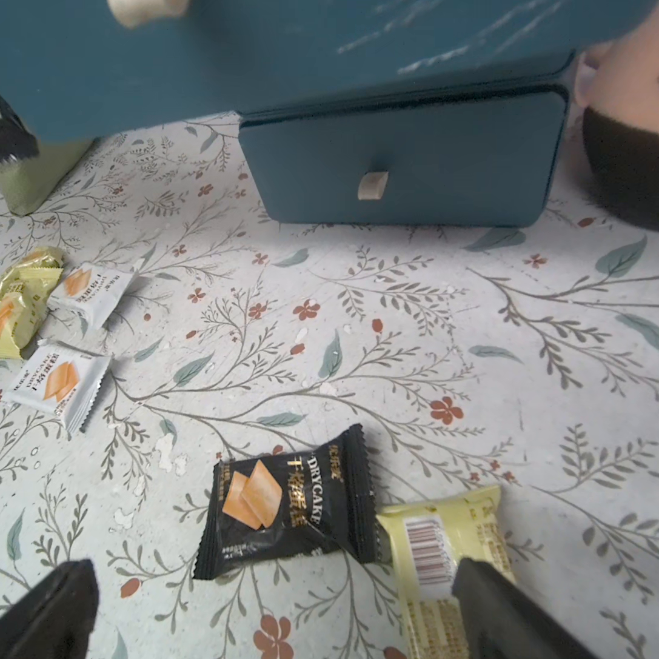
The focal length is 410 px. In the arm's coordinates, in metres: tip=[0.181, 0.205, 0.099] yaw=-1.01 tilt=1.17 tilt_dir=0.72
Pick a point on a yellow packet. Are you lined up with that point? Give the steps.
Yellow packet: at (438, 533)
Spot straight below the gripper: (356, 639)
Error right in the picture ≈ 0.039 m
Error up in the picture ≈ 0.031 m
Picture right, in the arm's axes = (cos(yaw), sin(yaw)) = (cos(-1.01), sin(-1.01)) = (0.532, -0.847)
Picture up, in the arm's axes = (-sin(yaw), cos(yaw)) = (0.847, 0.532)
Move = error right × picture right + error up × picture up = 0.039 × (0.532, -0.847) + 0.031 × (0.847, 0.532) = (0.047, -0.017) m
New position = tip + move = (0.181, 0.205) + (0.047, -0.017) = (0.228, 0.188) m
Distance to move = √(0.047² + (-0.017)²) = 0.050 m
Lined up (within 0.02 m)? 0.050 ≥ 0.02, so no
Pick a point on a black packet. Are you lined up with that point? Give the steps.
Black packet: at (308, 490)
Spot straight below the gripper: (356, 639)
Error right in the picture ≈ -0.011 m
Error up in the picture ≈ 0.052 m
Picture right, in the arm's axes = (cos(yaw), sin(yaw)) = (cos(-1.01), sin(-1.01)) = (0.532, -0.847)
Picture up, in the arm's axes = (-sin(yaw), cos(yaw)) = (0.847, 0.532)
Move = error right × picture right + error up × picture up = -0.011 × (0.532, -0.847) + 0.052 × (0.847, 0.532) = (0.038, 0.037) m
New position = tip + move = (0.181, 0.205) + (0.038, 0.037) = (0.219, 0.242) m
Distance to move = √(0.038² + 0.037²) = 0.053 m
Lined up (within 0.02 m)? 0.053 ≥ 0.02, so no
